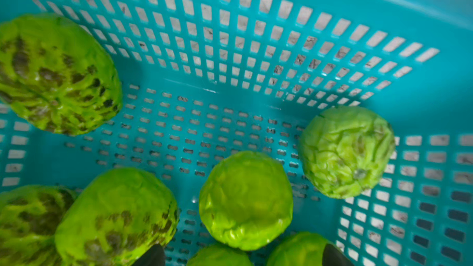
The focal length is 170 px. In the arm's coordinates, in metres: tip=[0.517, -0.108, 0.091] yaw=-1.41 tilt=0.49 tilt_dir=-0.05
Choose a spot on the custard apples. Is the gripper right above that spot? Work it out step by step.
Custard apples: pixel (245, 200)
Spot straight below the gripper: (236, 236)
Offset right in the image: about 0.006 m
Offset up in the image: about 0.021 m
Image right, in the arm's axes = (cos(yaw), sin(yaw)) = (cos(-1.41), sin(-1.41)) = (0.160, -0.987)
Image up, in the arm's axes = (-sin(yaw), cos(yaw)) = (0.987, 0.160)
Move = offset right * image right + offset up * image up = 0.006 * (0.160, -0.987) + 0.021 * (0.987, 0.160) = (0.022, -0.003) m
New position = tip + move = (0.517, -0.108) + (0.022, -0.003) = (0.539, -0.111) m
Length of the move = sqrt(0.022^2 + (-0.003)^2) = 0.022 m
Lined up (within 0.02 m)? 0.022 >= 0.02, so no
